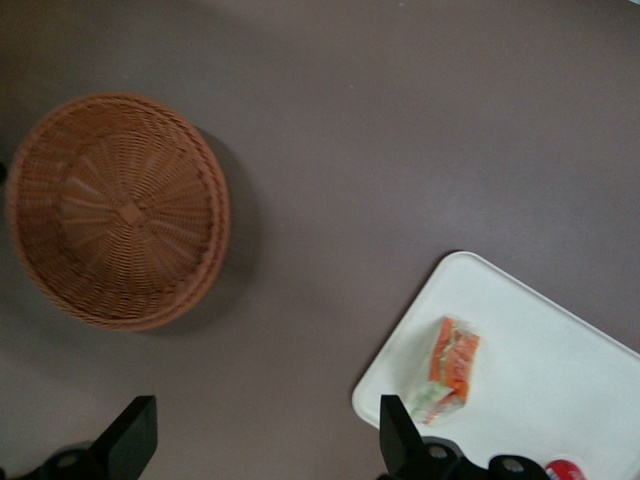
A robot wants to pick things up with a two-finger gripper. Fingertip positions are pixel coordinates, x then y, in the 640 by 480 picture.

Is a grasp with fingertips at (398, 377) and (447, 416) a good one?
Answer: No

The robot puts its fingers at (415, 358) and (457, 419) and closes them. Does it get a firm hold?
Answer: Yes

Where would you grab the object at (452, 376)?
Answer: [[424, 357], [472, 401]]

